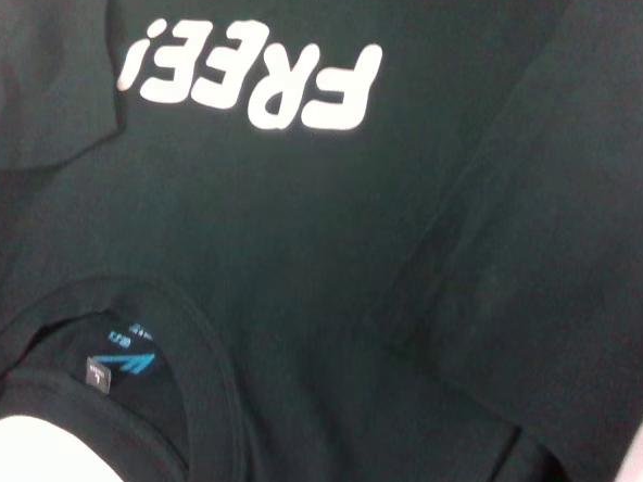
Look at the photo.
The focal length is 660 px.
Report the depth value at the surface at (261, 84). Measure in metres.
about 0.344 m

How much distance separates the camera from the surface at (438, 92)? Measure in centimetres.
about 30.3 cm

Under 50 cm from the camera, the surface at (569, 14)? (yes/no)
yes

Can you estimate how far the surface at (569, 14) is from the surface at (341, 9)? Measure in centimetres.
about 11.2 cm

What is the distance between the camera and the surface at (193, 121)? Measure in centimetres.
about 35.1 cm

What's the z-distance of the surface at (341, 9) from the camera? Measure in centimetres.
about 34.0 cm

